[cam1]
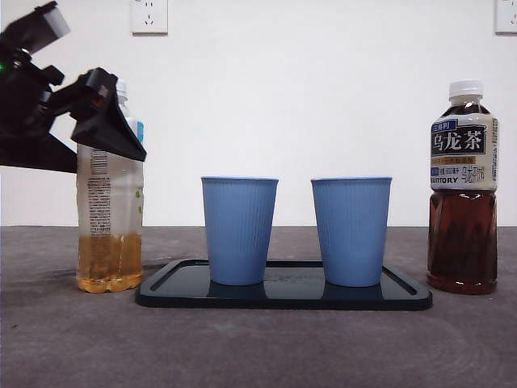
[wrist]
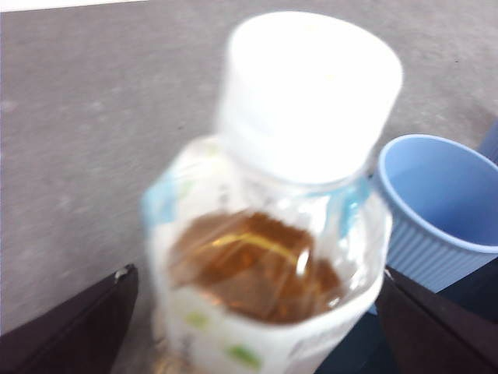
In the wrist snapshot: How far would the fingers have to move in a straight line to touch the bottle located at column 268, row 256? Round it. roughly 5 cm
